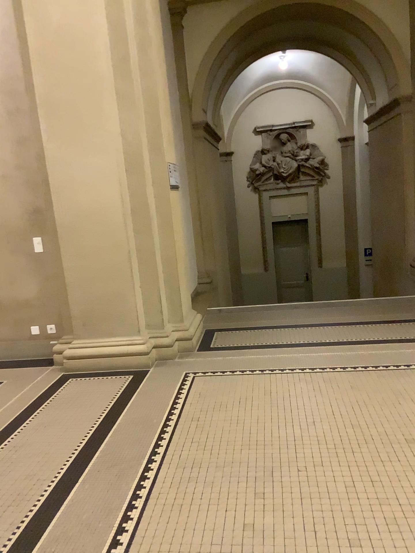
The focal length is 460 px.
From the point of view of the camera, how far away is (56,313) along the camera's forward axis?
4.64 metres

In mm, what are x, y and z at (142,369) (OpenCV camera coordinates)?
(-568, 881, 4082)

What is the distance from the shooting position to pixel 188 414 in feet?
10.3

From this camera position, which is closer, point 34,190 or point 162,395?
point 162,395

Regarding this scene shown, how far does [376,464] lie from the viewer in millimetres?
2391

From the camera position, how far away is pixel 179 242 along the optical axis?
473 centimetres

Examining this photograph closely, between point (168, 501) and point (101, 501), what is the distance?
34 centimetres

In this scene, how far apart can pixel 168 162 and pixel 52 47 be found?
140 cm

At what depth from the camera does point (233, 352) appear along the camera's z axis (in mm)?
4301

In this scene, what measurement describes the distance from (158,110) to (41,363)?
274cm

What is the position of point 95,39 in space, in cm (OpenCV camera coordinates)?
(-93, -194, 385)

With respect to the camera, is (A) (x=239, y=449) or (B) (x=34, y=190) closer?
(A) (x=239, y=449)

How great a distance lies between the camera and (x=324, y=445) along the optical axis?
8.59 ft

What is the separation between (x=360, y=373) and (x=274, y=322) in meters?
1.49

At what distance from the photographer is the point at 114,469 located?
102 inches

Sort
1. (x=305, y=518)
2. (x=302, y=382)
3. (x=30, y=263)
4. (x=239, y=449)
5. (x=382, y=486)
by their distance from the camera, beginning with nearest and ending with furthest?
(x=305, y=518) < (x=382, y=486) < (x=239, y=449) < (x=302, y=382) < (x=30, y=263)

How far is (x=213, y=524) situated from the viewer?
6.84 feet

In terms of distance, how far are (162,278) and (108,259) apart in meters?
0.59

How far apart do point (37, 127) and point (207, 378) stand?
272cm

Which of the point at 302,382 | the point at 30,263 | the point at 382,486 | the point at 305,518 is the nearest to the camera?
the point at 305,518

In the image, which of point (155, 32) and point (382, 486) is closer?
point (382, 486)

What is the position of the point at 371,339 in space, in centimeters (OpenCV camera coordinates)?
(153, 64, 424)

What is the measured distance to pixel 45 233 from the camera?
4457 mm
